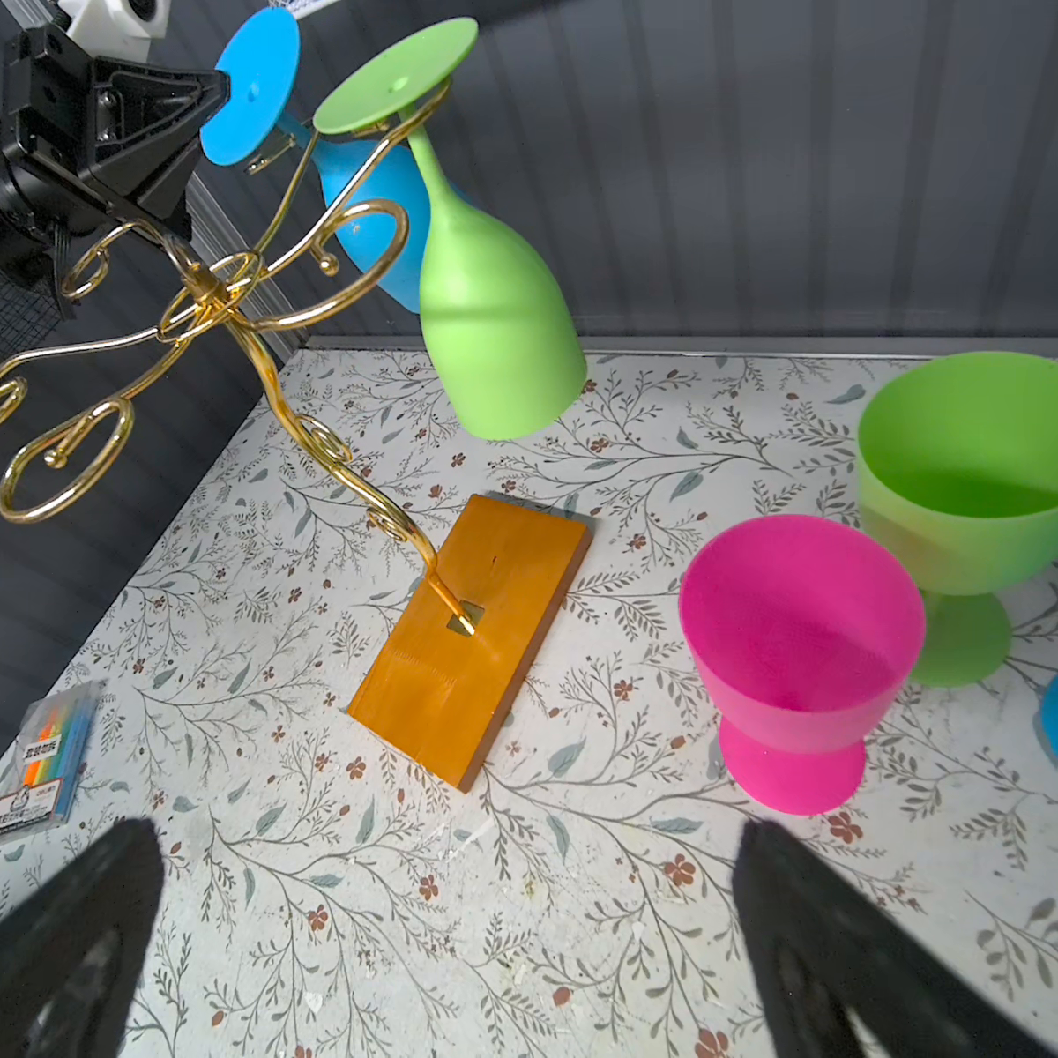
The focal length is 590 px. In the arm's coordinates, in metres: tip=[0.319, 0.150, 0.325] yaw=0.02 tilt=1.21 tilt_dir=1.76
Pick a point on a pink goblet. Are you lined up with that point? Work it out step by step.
Pink goblet: pixel (800, 600)
Spot straight below the gripper: (685, 995)
Gap right in the image ≈ 0.102 m
Gap up in the image ≈ 0.131 m
Image right, in the arm's axes = (cos(yaw), sin(yaw)) = (cos(0.02), sin(0.02)) = (1.000, 0.020)
Image up, in the arm's axes = (-sin(yaw), cos(yaw)) = (-0.020, 1.000)
Move = gap right × image right + gap up × image up = 0.102 × (1.000, 0.020) + 0.131 × (-0.020, 1.000) = (0.099, 0.133) m
Goal = tip + move = (0.319, 0.150) + (0.099, 0.133) = (0.418, 0.283) m
Length of the move = √(0.099² + 0.133²) = 0.166 m
Lined up (within 0.02 m)? 0.166 ≥ 0.02, so no
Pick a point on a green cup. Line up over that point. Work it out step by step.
Green cup: pixel (994, 438)
Spot straight below the gripper: (685, 995)
Gap right in the image ≈ 0.202 m
Gap up in the image ≈ 0.180 m
Image right, in the arm's axes = (cos(yaw), sin(yaw)) = (cos(0.02), sin(0.02)) = (1.000, 0.020)
Image up, in the arm's axes = (-sin(yaw), cos(yaw)) = (-0.020, 1.000)
Move = gap right × image right + gap up × image up = 0.202 × (1.000, 0.020) + 0.180 × (-0.020, 1.000) = (0.198, 0.184) m
Goal = tip + move = (0.319, 0.150) + (0.198, 0.184) = (0.517, 0.334) m
Length of the move = √(0.198² + 0.184²) = 0.270 m
Already lined up (within 0.02 m)? 0.270 ≥ 0.02, so no
